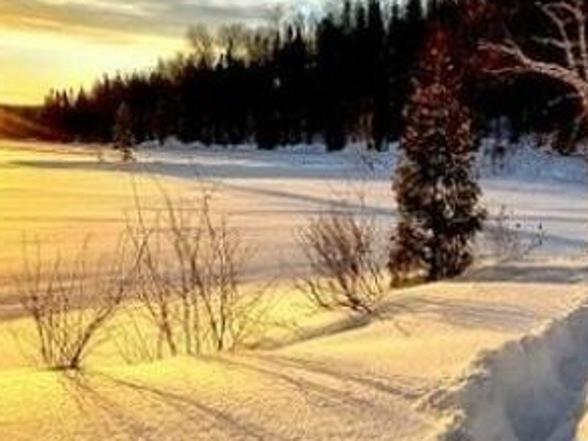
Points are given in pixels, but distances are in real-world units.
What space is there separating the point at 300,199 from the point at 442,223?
48.6 ft

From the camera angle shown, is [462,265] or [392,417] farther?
[462,265]

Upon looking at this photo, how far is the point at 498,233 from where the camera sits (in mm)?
12932

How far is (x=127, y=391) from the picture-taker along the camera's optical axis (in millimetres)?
5030

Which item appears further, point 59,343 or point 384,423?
point 59,343

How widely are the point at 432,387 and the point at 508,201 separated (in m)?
20.2

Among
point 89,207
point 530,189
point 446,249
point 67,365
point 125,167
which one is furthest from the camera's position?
point 125,167

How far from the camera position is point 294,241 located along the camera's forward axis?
15.8 meters

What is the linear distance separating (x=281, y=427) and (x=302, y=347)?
245cm

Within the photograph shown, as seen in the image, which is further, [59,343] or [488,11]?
[488,11]

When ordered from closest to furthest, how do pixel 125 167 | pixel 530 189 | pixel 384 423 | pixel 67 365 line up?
pixel 384 423 → pixel 67 365 → pixel 530 189 → pixel 125 167

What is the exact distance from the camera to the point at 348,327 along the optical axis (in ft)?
26.7

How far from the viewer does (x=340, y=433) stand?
4233 mm

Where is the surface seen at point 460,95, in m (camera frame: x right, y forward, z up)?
(2.08, 11.60, 1.57)

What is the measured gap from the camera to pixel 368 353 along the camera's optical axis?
6.09m

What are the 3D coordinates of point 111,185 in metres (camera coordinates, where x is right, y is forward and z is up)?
(-6.05, 32.55, 1.17)

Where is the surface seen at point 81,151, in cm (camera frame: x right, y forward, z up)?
(-1572, 7295, 517)

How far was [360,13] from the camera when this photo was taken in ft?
226

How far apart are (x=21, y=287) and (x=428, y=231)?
4.89 meters

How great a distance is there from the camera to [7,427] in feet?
14.4

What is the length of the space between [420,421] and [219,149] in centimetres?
6610

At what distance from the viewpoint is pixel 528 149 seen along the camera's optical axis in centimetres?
4115

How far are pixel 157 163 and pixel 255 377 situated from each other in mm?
44299
